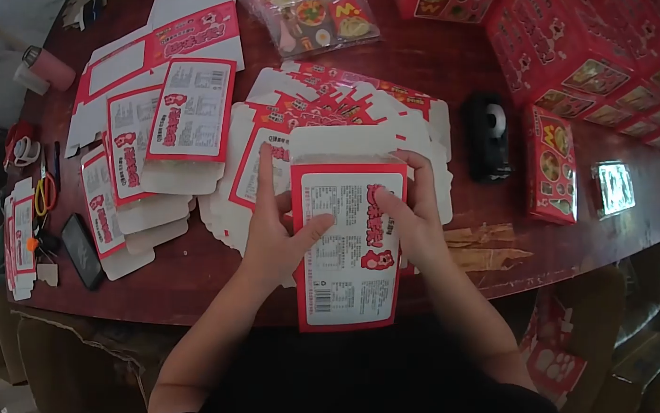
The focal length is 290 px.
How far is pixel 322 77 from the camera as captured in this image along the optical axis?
0.485 meters

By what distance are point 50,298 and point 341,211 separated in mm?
696

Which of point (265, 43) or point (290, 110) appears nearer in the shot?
point (290, 110)

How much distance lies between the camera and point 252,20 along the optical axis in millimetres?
498

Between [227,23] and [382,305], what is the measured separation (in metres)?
0.595

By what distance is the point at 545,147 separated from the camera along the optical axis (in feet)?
1.367

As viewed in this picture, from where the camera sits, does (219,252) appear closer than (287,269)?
No

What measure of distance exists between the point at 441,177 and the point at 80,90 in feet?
2.674

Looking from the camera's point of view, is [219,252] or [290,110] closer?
[290,110]

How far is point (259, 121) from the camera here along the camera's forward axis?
40.4 cm

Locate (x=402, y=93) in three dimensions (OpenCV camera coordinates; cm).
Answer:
(13.3, -20.2, 48.2)

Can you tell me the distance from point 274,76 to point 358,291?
391mm

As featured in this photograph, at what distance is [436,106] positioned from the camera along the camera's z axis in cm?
47.1

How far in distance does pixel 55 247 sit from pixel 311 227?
0.609 metres

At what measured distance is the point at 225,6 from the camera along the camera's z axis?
0.505m

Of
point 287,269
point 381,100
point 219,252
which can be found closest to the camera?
point 287,269

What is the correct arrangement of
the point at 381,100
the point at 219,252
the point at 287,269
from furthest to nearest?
the point at 219,252 → the point at 381,100 → the point at 287,269

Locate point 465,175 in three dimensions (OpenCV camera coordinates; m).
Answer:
(0.238, -0.056, 0.468)

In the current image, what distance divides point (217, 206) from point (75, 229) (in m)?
0.366

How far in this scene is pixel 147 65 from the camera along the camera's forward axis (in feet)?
1.595

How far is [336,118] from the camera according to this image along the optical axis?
397 millimetres

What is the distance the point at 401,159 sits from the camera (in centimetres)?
30.1

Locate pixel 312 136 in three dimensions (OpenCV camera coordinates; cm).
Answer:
(-1.9, -8.1, 32.8)
